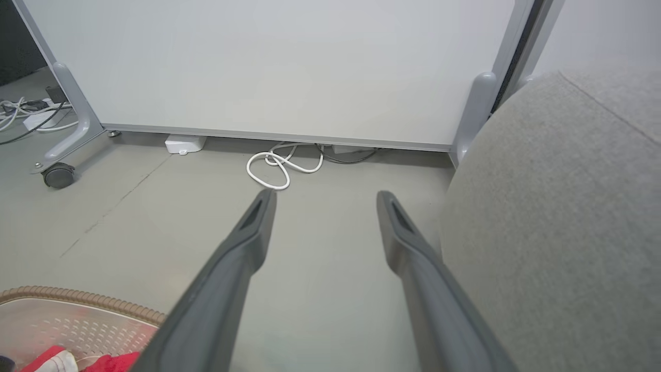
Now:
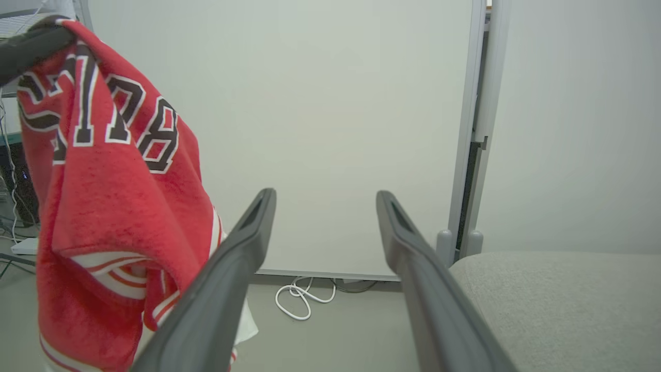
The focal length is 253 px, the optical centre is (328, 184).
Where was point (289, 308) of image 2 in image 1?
[264, 177]
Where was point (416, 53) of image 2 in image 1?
out of view
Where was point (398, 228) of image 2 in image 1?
on the gripper
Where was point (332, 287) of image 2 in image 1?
[319, 156]
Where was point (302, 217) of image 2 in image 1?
[274, 47]
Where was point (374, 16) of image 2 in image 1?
out of view
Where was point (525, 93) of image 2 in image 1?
out of view
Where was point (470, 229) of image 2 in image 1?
[524, 74]
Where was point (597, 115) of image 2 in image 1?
out of view
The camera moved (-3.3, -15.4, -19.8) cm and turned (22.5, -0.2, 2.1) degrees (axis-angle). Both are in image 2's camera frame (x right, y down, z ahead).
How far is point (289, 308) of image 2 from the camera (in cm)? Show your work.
In image 1: (264, 177)
Lens distortion: small
Without the rotation = (264, 177) rotated by (-22.5, 0.2, -2.1) degrees = (262, 283)
Disparity in x = 262 - 289 = -27 px
Pixels from centre = 262 - 328 = -66 px
Depth = (focal length * move right - pixels from centre * move ahead) / disparity = (253 * (-3.3) - (-66) * (-19.8)) / (-27) = (-834.9 - 1306.8) / (-27) = -2141.7 / (-27) = 79.3 cm
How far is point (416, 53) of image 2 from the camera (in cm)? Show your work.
In image 1: out of view, so can't triangulate
Estimated depth ≈ 57.1 cm
